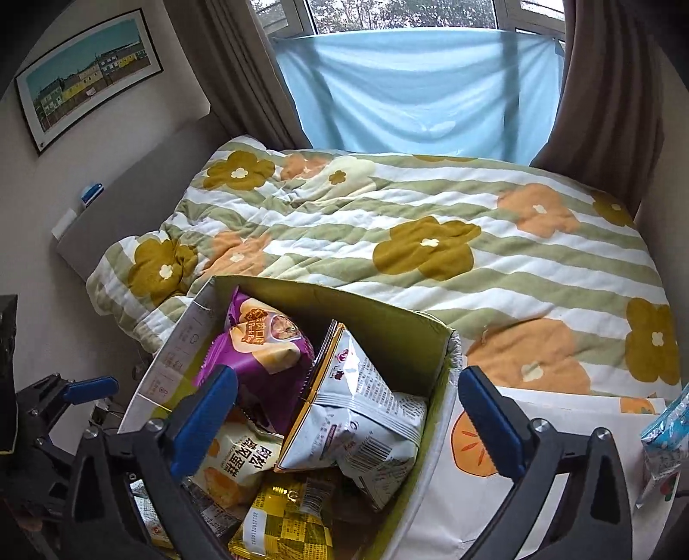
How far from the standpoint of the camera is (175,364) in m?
0.227

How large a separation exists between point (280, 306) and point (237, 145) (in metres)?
1.128

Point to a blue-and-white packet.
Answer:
[663,435]

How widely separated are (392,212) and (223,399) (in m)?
0.746

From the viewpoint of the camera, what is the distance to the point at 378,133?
114.6 cm

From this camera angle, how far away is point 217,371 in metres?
0.099

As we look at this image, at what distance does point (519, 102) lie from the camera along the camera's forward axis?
728mm

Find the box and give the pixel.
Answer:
(387, 318)

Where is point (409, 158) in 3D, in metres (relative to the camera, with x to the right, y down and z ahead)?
(0.244, -0.500, 0.875)

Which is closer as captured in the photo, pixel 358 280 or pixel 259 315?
pixel 259 315

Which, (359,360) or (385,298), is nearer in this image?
(359,360)

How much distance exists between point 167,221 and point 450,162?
1091mm

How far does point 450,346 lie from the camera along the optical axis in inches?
6.61

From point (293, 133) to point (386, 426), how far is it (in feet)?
4.612

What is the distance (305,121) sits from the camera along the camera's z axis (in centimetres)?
118.9

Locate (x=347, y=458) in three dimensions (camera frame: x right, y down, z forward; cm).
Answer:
(0.2, 10.1, 13.8)

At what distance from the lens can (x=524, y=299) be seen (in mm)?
474

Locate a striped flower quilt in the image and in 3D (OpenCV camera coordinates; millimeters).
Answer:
(430,232), at (227, -158, 658)

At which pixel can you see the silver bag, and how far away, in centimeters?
[357,422], 14.0 centimeters

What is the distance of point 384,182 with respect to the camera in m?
0.848

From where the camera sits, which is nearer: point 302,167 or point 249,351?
point 249,351
